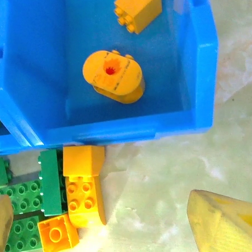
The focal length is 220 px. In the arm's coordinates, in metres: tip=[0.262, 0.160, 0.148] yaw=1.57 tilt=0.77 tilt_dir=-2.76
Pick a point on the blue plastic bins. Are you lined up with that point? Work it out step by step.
Blue plastic bins: pixel (110, 132)
Going straight down, the gripper lands at: (145, 188)
Gap right in the image ≈ -0.017 m
Gap up in the image ≈ 0.048 m
Image right, in the arm's axes = (cos(yaw), sin(yaw)) = (cos(1.57), sin(1.57)) = (0.001, 1.000)
Image up, in the arm's axes = (-sin(yaw), cos(yaw)) = (-1.000, 0.001)
Move = gap right * image right + gap up * image up = -0.017 * (0.001, 1.000) + 0.048 * (-1.000, 0.001) = (-0.048, -0.017) m
Target = tip + move = (0.262, 0.160) + (-0.048, -0.017) = (0.214, 0.143) m
Distance to move = sqrt((-0.048)^2 + (-0.017)^2) = 0.051 m
Lined up (within 0.02 m)? 0.051 >= 0.02, so no
